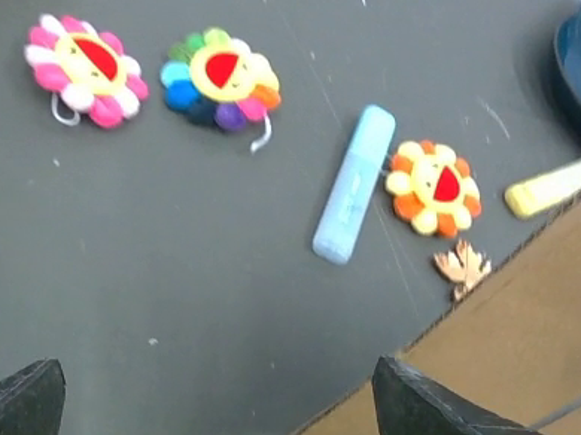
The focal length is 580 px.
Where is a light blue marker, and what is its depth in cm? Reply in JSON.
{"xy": [341, 222], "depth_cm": 33.3}
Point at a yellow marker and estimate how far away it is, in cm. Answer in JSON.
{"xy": [550, 189], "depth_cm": 41.3}
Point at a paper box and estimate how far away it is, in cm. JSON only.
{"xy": [543, 334], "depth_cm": 18.4}
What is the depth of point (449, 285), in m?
0.36
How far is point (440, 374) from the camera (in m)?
0.20
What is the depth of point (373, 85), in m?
0.41
